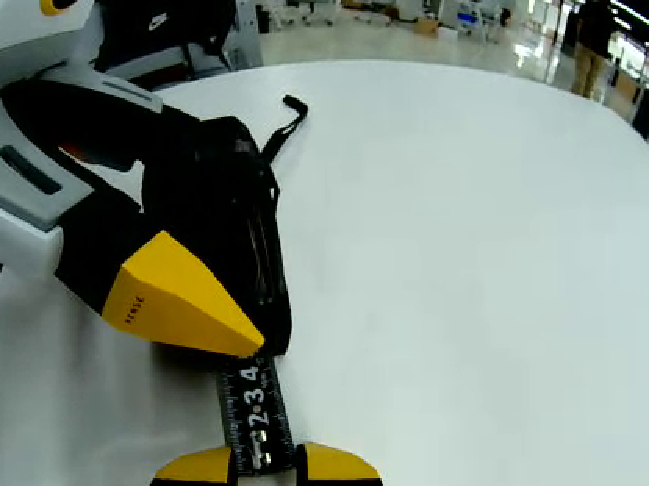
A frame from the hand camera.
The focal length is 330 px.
(1) Estimate the true distance between pixel (308, 146) and pixel (369, 397). Roughly is fine.
Solution: 200 mm.
(2) Determine whether the blade at (254, 410) is located at a distance greater than 80 mm from the camera. Reply YES or NO.
Solution: YES.
(3) Depth estimate for pixel (182, 57), please. Roughly is fine.
Solution: 783 mm.
(4) Depth estimate for pixel (369, 397), please. Roughly is fine.
Solution: 137 mm.
(5) Distance from camera: which is greater, pixel (308, 146) or pixel (302, 71)?
Solution: Pixel (302, 71).
(6) What's the camera depth reading for pixel (419, 183)? Roughly is fine.
Solution: 235 mm.
(7) Give the 3D distance separating pixel (182, 57) and pixel (302, 71). Roughly is fine.
Solution: 612 mm.
(8) Are the camera and pixel (360, 47) separated by more than 6000 mm? Reply YES or NO.
Solution: NO.
